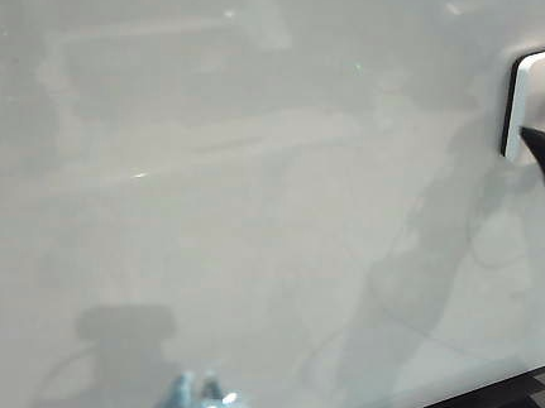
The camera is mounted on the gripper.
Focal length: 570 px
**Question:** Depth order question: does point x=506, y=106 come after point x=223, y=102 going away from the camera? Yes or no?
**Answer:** Yes

